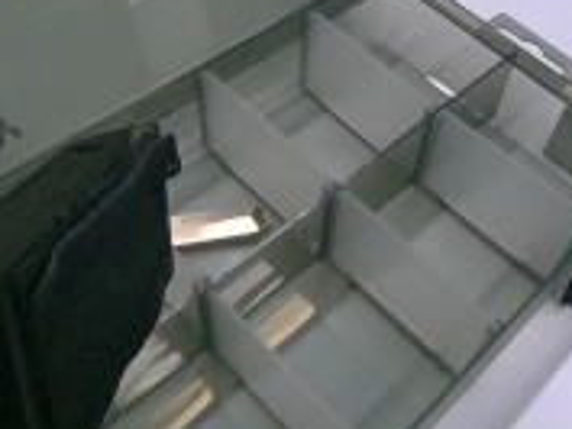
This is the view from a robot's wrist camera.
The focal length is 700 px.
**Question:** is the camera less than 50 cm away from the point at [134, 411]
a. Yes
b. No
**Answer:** a

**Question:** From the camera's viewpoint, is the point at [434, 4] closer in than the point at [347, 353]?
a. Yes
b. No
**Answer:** b

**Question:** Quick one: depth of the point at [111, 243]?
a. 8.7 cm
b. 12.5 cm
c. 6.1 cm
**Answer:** a

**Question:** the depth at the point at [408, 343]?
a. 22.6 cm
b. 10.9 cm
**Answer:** a

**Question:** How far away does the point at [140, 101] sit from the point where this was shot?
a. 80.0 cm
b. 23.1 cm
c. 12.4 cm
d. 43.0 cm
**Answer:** b

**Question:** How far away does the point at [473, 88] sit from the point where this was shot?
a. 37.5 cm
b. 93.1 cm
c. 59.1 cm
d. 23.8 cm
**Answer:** d

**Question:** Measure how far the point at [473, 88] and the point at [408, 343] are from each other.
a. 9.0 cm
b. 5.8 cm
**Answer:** a

